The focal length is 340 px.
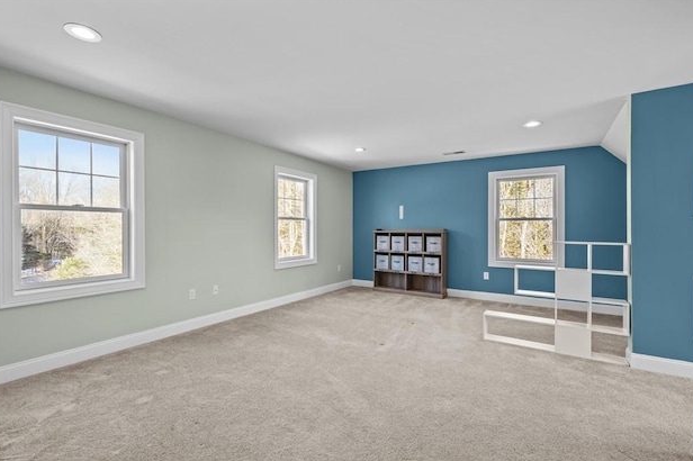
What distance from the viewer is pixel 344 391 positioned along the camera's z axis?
2437 mm

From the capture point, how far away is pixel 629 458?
69.2 inches

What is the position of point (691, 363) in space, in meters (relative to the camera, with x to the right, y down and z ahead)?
(2.78, 1.08, 2.72)

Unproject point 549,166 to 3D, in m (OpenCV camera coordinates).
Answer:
(3.07, -0.96, 5.13)

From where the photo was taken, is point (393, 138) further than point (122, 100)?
Yes

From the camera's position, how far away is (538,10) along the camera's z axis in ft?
6.15

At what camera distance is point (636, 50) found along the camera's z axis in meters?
2.28

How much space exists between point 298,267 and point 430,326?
2.40 meters

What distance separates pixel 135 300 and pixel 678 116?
516 cm

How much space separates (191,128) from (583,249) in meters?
5.48

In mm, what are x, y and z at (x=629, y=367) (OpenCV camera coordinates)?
(2439, 1180, 2912)

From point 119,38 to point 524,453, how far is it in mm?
3397

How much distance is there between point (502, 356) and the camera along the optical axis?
3128mm

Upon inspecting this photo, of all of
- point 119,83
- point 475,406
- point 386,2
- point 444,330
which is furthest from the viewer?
point 444,330

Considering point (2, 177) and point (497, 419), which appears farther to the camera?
point (2, 177)

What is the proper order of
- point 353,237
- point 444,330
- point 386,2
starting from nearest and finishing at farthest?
point 386,2 → point 444,330 → point 353,237

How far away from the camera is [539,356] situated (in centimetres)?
315

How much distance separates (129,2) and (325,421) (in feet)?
8.56

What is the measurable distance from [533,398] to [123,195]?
400 cm

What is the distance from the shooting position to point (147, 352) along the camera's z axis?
3171mm

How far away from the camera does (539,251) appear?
5226mm

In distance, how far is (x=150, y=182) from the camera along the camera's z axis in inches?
139

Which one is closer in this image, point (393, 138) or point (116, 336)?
point (116, 336)
